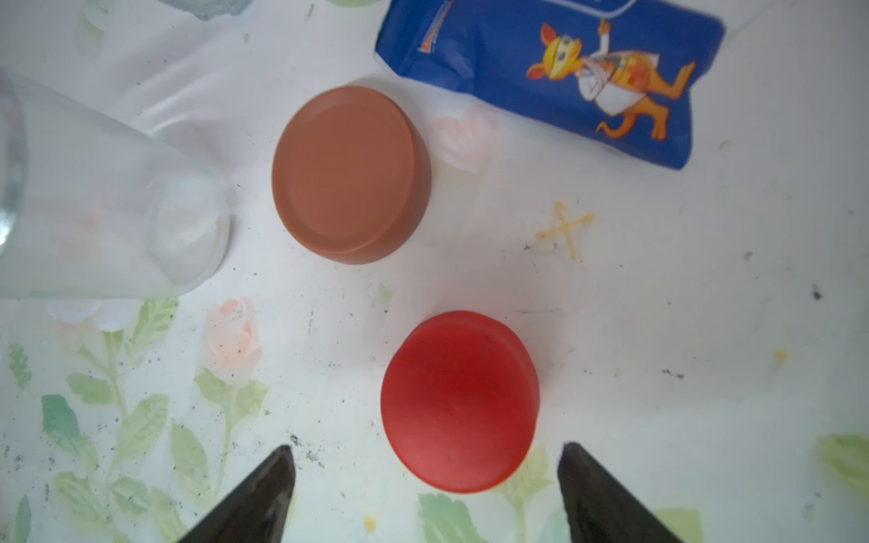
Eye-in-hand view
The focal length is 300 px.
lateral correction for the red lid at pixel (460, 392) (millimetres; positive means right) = 13
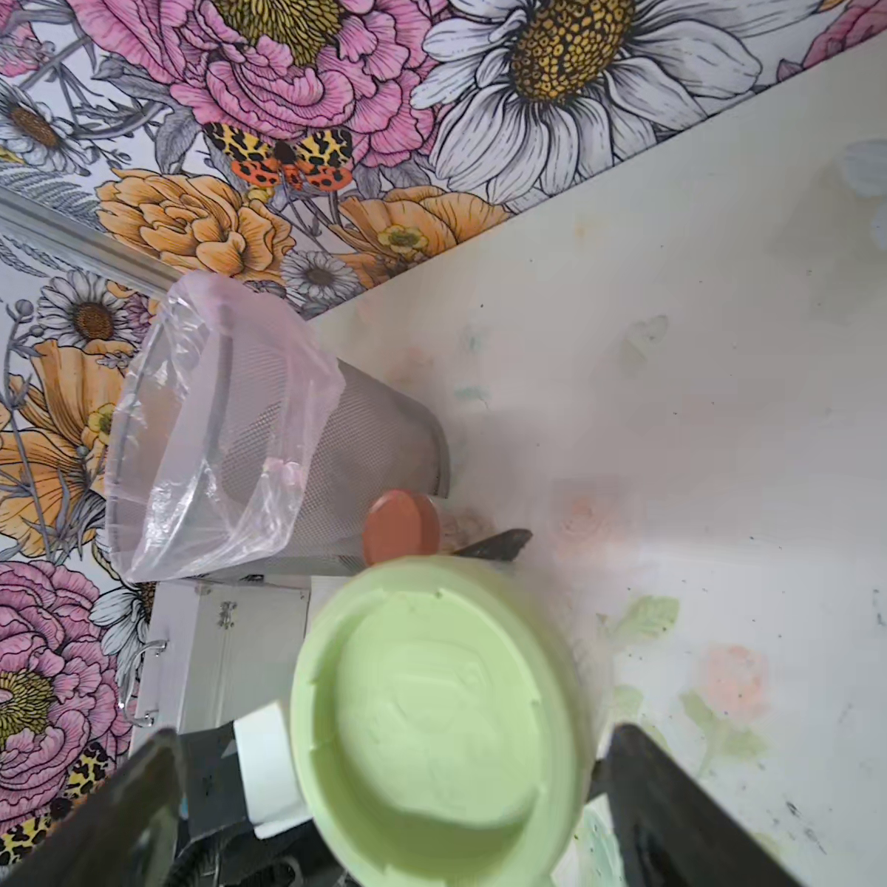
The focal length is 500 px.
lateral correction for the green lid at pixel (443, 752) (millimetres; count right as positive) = 12
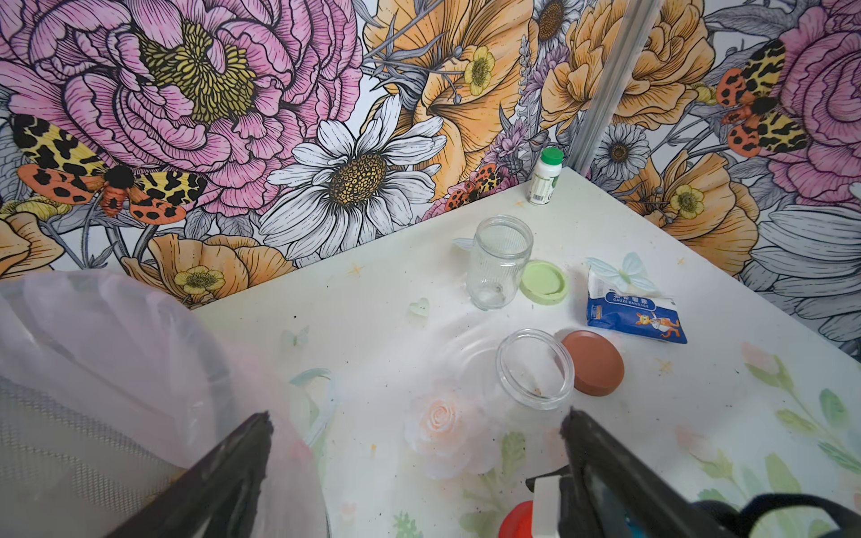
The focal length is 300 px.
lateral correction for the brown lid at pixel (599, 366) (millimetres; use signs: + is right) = 241
